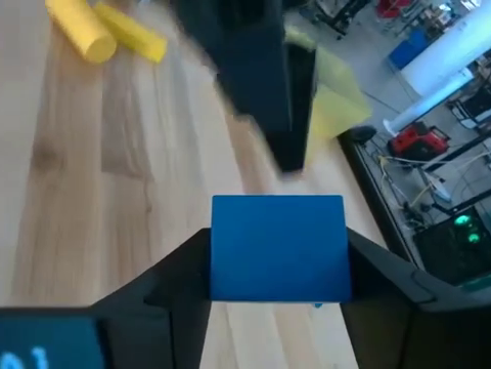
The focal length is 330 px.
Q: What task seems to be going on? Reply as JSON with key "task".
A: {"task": "picking up or moving a blue block with a gripper"}
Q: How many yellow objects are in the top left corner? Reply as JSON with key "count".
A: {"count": 2}
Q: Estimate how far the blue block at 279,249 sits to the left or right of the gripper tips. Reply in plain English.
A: The side-to-side move that centers the gripper on the blue block at 279,249 is 0.1 centimeters right.
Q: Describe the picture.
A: A black gripper holds a blue block over a light wooden tabletop, with yellow objects nearby and a cluttered room in the background.
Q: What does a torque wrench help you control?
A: How tightly a bolt is turned
